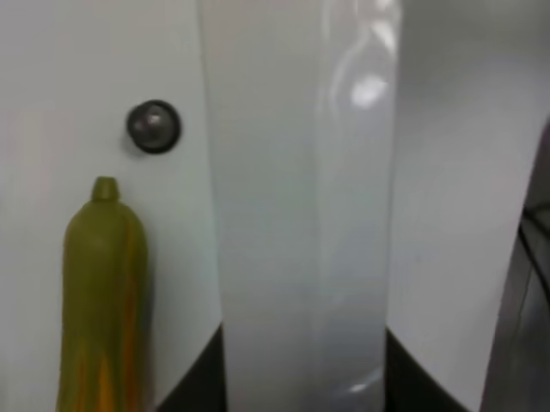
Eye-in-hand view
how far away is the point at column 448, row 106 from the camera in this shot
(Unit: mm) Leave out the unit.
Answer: 314
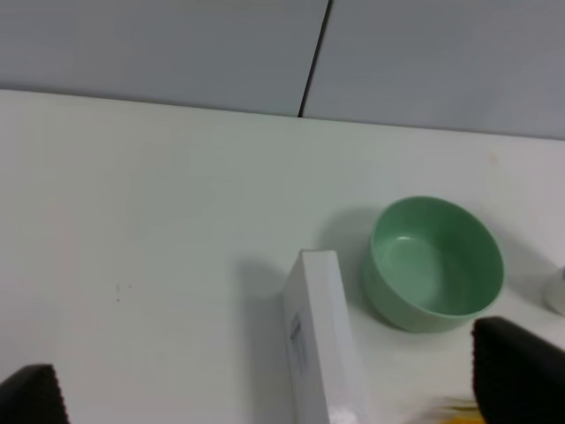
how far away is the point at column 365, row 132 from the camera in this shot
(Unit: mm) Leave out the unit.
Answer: 596
